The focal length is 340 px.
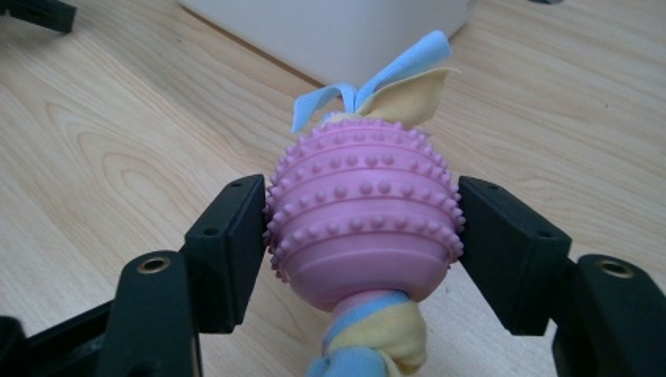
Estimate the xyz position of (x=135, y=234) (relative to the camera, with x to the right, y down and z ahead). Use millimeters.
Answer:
(-110, 26, 190)

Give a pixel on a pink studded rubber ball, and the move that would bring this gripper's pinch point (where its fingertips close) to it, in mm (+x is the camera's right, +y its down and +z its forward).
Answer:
(362, 215), offset (-2, 0, -36)

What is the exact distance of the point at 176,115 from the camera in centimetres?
24.0

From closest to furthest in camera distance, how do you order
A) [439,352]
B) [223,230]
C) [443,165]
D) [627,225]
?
[223,230] < [443,165] < [439,352] < [627,225]

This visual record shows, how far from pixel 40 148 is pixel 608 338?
29.6 centimetres

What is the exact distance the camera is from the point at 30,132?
0.232m

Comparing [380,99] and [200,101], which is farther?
[200,101]

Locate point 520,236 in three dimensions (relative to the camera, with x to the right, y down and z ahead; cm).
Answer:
(4.0, 1.0, 7.2)

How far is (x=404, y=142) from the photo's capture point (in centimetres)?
8.8

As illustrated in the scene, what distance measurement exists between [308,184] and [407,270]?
0.103 ft

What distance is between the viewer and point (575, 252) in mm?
183

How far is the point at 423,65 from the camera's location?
0.100 metres

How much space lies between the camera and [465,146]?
8.77 inches

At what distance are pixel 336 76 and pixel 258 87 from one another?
6.6 centimetres

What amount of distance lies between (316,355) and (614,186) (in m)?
0.201

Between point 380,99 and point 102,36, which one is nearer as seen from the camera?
point 380,99

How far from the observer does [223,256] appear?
70 mm

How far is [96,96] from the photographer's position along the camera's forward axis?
0.251 meters
